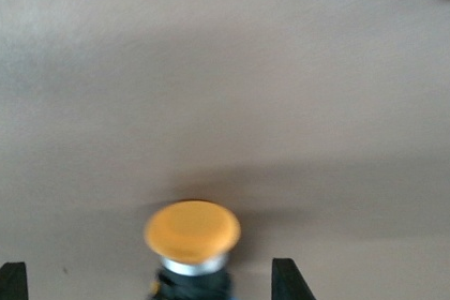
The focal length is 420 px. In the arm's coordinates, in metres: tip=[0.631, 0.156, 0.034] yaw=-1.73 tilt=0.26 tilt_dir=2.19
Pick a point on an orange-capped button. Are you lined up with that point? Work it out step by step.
Orange-capped button: at (194, 234)
Spot straight below the gripper: (158, 253)
Error right in the picture ≈ 0.014 m
Error up in the picture ≈ 0.007 m
Picture right, in the arm's axes = (cos(yaw), sin(yaw)) = (cos(-1.73), sin(-1.73)) = (-0.159, -0.987)
Picture up, in the arm's axes = (-sin(yaw), cos(yaw)) = (0.987, -0.159)
Move = error right · picture right + error up · picture up = 0.014 · (-0.159, -0.987) + 0.007 · (0.987, -0.159) = (0.005, -0.015) m
Goal = tip + move = (0.631, 0.156) + (0.005, -0.015) = (0.636, 0.141) m
Distance to move = √(0.005² + (-0.015)²) = 0.016 m
Lined up (within 0.02 m)? 0.016 < 0.02, so yes
